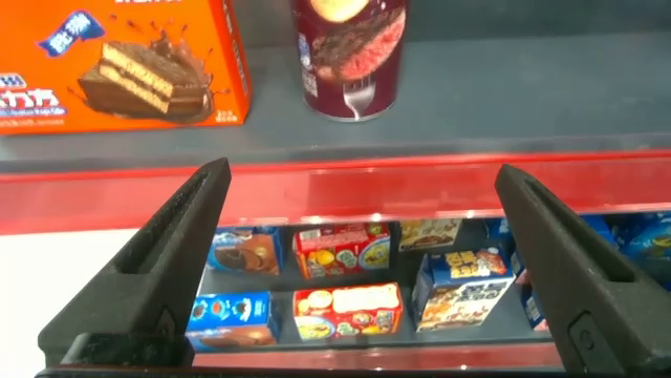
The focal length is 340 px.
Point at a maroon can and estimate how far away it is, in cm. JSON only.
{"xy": [349, 53], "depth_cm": 19.3}
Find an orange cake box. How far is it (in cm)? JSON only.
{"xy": [115, 63], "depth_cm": 19.6}
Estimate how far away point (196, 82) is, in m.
0.206
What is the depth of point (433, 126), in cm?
22.0
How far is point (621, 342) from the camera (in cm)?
7.0
